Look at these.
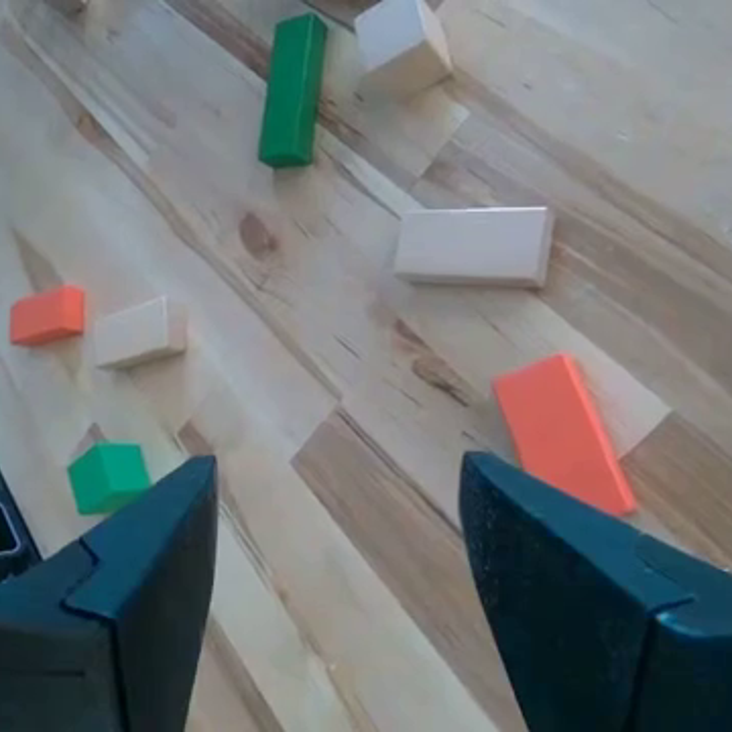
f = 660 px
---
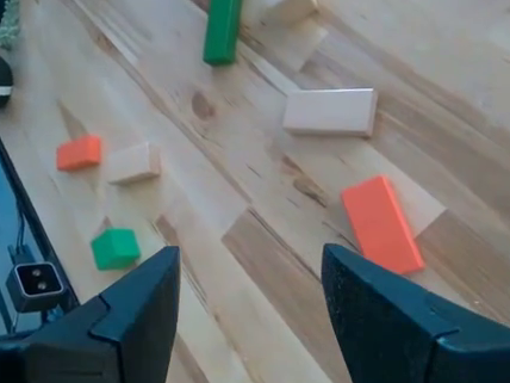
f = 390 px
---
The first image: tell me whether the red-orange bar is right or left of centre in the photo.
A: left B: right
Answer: A
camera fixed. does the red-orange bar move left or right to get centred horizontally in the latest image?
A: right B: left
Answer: B
